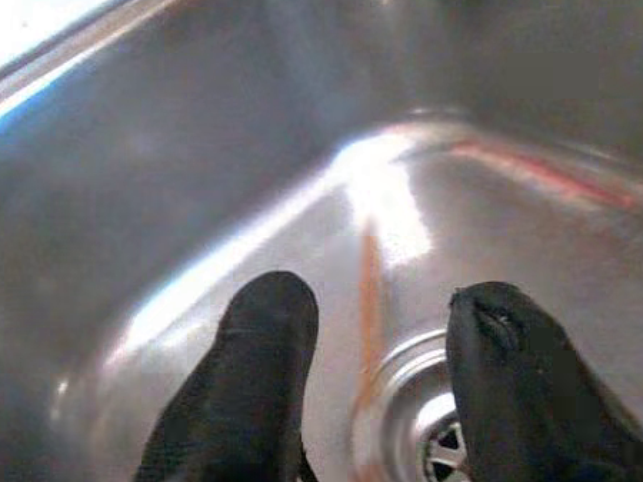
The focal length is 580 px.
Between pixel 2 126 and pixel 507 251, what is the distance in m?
0.26

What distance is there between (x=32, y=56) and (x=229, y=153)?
0.373 ft

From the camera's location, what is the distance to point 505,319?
8.2cm

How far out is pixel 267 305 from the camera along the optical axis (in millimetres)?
86

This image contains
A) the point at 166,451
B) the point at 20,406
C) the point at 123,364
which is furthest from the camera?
the point at 123,364

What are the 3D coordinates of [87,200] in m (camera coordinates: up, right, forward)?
(0.020, -0.120, 0.299)

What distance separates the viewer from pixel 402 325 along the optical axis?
0.31 meters

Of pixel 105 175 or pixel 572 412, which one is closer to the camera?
pixel 572 412

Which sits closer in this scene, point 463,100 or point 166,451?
point 166,451

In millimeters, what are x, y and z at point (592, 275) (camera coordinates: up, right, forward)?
(-18, 138, 291)

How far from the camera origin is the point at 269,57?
32.3 centimetres

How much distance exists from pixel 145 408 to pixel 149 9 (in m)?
0.20

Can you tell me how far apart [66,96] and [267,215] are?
0.13 m

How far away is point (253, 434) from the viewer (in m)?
0.06

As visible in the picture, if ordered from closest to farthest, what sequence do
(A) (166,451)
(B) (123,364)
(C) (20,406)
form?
(A) (166,451) → (C) (20,406) → (B) (123,364)

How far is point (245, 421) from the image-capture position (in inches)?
2.48

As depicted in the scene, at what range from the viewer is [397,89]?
1.167ft

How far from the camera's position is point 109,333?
320mm

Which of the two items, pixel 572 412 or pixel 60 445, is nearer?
pixel 572 412

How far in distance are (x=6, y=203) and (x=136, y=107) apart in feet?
0.25

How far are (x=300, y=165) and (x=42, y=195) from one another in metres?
0.15

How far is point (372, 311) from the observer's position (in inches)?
12.57

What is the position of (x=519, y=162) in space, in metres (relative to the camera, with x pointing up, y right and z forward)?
(0.045, 0.115, 0.336)
